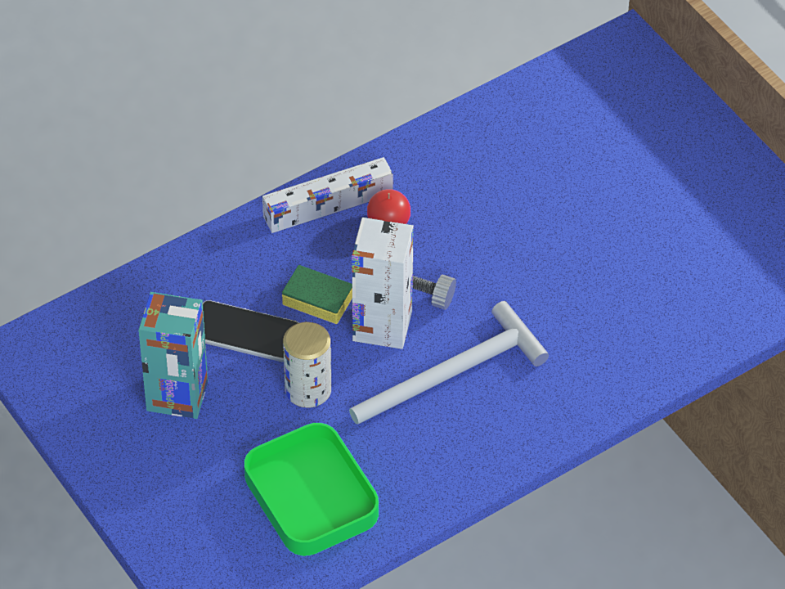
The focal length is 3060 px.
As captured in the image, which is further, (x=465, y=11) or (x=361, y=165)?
(x=465, y=11)

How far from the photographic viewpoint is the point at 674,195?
15.094 feet

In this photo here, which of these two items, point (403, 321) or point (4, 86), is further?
point (4, 86)

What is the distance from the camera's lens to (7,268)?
18.526 ft

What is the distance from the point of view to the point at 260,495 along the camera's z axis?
4227 mm

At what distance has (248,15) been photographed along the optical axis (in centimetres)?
604.4

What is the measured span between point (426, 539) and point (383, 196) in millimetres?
571

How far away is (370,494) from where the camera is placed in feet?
13.92

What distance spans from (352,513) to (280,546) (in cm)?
11.3

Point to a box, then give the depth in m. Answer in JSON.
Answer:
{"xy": [382, 282], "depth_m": 4.308}

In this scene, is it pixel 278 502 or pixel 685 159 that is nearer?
pixel 278 502

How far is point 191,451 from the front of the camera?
169.58 inches

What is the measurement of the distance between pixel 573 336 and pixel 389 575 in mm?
943

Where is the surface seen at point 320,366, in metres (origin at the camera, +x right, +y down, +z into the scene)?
(-0.101, 0.101, 4.284)

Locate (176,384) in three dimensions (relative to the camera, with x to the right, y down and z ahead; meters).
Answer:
(-0.303, 0.126, 4.286)

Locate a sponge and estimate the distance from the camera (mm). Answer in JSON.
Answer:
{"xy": [317, 294], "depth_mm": 4443}

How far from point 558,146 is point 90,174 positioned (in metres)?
1.40

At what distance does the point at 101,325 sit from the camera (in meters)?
4.45

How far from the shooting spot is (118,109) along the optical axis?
19.323ft
